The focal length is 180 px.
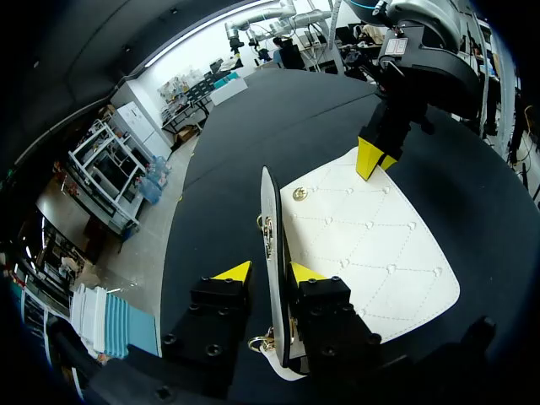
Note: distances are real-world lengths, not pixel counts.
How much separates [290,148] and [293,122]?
0.401 feet

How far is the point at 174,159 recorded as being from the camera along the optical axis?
384.6 cm

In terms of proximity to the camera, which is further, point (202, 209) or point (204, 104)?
point (204, 104)

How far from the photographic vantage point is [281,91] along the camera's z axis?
2.333 ft

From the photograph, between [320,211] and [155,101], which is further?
[155,101]

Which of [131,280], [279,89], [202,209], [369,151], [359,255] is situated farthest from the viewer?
[131,280]

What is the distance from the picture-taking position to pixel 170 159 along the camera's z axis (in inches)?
159.05

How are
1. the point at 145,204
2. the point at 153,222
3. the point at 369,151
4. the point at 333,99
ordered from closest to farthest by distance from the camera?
the point at 369,151 → the point at 333,99 → the point at 153,222 → the point at 145,204

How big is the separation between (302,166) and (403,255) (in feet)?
0.77

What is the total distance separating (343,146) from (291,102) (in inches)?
14.13

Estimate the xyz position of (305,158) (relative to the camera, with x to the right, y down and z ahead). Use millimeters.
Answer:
(66, -79, 323)

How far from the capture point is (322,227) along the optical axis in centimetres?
16.2

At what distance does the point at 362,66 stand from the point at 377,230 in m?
0.14

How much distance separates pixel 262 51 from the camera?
371.8 centimetres

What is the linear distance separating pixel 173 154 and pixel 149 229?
2750 millimetres

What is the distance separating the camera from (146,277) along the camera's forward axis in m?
1.59

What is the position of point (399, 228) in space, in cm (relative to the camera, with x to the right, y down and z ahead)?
(10.8, 2.3, 11.9)

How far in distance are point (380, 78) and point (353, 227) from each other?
141 millimetres

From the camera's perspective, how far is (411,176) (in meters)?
0.20

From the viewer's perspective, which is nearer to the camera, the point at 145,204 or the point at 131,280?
the point at 131,280

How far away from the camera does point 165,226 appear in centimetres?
204.8

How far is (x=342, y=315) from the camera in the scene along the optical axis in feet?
0.21

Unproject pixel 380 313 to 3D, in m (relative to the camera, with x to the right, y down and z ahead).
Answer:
(0.078, 0.079, 0.089)
